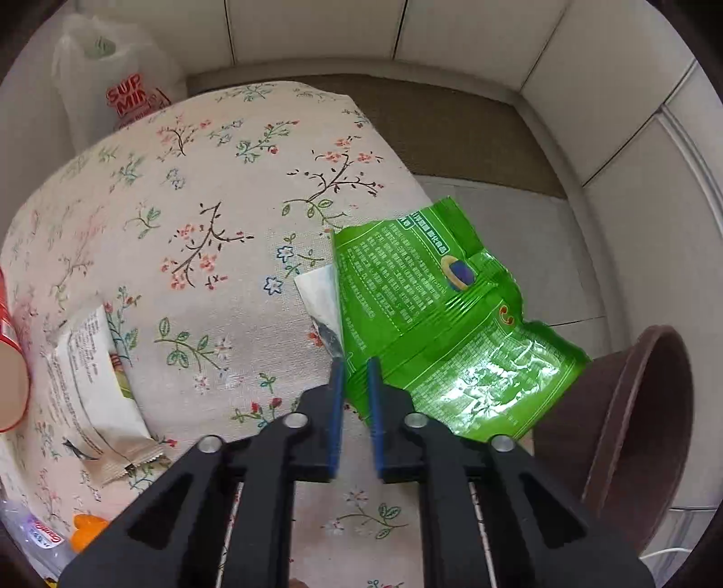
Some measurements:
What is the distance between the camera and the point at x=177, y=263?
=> The camera is 0.132 meters from the point at x=177, y=263.
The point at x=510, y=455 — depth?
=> Estimated at 0.060 meters.
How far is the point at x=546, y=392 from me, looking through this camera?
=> Roughly 0.116 meters.
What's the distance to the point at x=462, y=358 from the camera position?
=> Somewhere near 0.129 meters.
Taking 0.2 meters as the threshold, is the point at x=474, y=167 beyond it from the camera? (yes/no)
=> yes
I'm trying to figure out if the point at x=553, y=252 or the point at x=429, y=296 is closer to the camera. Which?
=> the point at x=429, y=296
